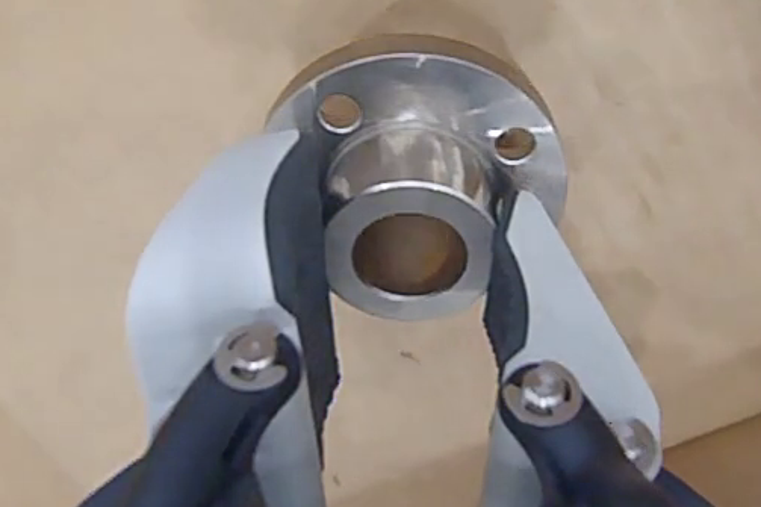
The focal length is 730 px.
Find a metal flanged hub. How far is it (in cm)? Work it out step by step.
Location: (431, 129)
Opposite edges: (326, 208), (552, 120)
Span in the image = sqrt((552 - 326)^2 + (208 - 120)^2) = 243 px
Real span: about 4.2 cm
Depth = focal length * real span / span in the image = 730 * 4.2 / 243 = 12.6 cm
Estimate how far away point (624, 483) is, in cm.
7.7
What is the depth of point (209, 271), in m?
0.095
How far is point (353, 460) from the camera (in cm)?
17.8
